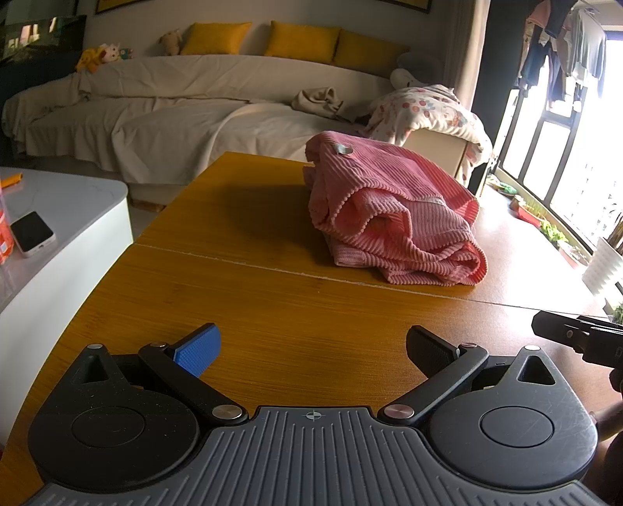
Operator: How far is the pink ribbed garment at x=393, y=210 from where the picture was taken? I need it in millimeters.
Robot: The pink ribbed garment at x=393, y=210 sits about 197 millimeters away.
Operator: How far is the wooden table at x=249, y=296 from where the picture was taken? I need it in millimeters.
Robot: The wooden table at x=249, y=296 sits about 191 millimeters away.
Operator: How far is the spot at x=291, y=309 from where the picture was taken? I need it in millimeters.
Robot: The spot at x=291, y=309 sits about 188 millimeters away.
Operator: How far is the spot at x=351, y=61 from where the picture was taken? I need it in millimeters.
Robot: The spot at x=351, y=61 sits about 1312 millimeters away.
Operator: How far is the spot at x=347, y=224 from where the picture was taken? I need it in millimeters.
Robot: The spot at x=347, y=224 sits about 211 millimeters away.
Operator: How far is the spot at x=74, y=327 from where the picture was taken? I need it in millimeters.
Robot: The spot at x=74, y=327 sits about 133 millimeters away.
